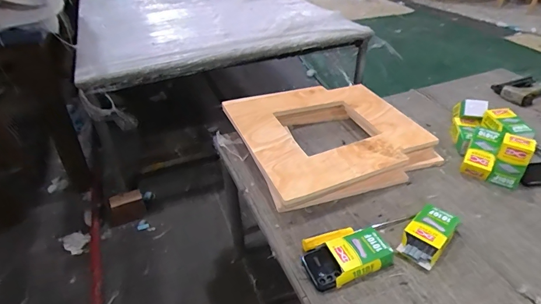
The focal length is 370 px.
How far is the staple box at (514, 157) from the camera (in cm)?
89.8
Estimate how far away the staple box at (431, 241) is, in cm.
77.0
